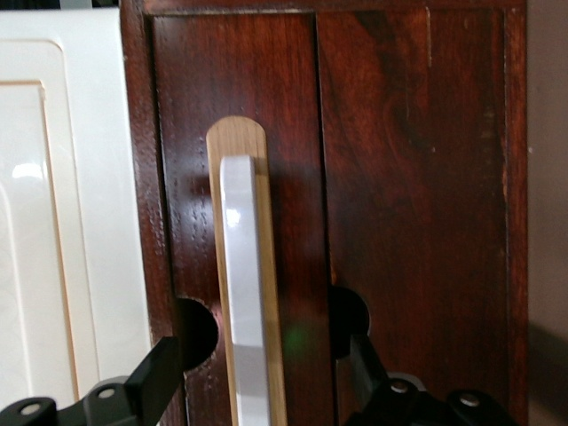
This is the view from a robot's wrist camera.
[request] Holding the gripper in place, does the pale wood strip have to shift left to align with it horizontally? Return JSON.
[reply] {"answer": false}
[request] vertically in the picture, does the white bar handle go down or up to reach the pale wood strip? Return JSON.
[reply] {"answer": "up"}
